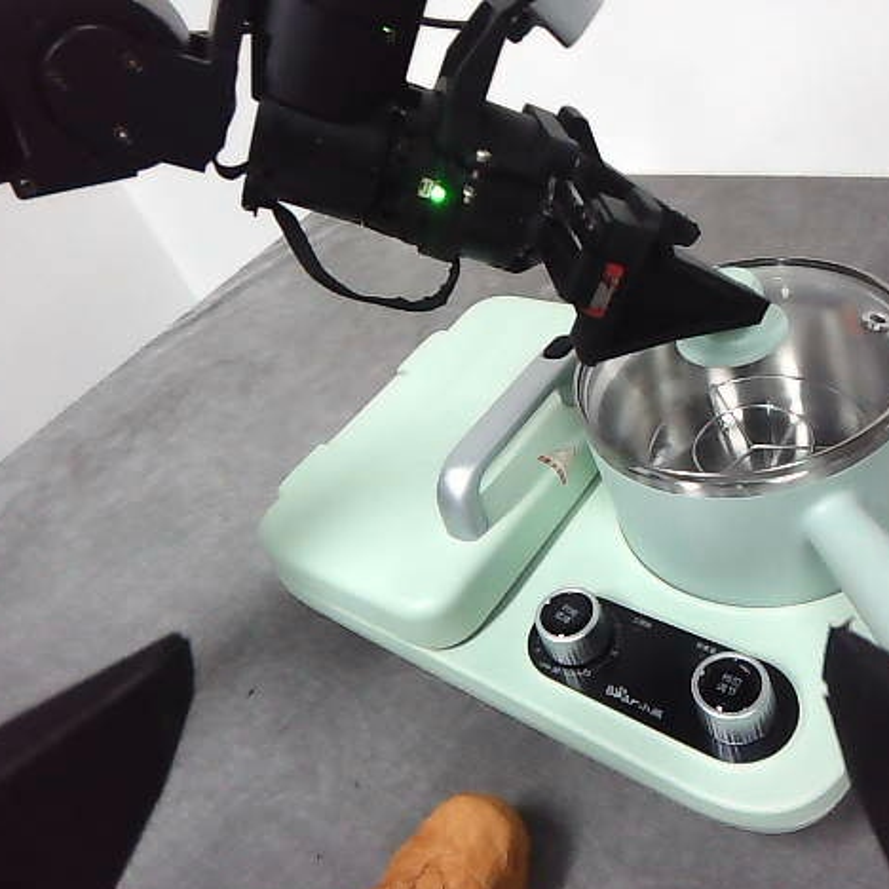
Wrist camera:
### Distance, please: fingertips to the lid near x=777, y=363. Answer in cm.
31.2 cm

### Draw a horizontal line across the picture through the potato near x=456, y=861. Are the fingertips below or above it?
above

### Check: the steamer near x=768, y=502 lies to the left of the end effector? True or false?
false

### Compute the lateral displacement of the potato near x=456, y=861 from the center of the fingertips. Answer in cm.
2.3 cm left

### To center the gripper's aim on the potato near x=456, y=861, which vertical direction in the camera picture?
down

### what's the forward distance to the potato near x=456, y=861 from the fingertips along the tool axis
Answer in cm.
18.0 cm

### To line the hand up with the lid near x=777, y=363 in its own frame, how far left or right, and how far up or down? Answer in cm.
12.6 cm right, 3.4 cm down

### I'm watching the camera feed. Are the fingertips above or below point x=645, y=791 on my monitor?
above

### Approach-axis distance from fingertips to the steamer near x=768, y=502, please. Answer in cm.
21.8 cm

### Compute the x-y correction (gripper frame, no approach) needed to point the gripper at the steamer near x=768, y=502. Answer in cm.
10.7 cm right, 7.5 cm down

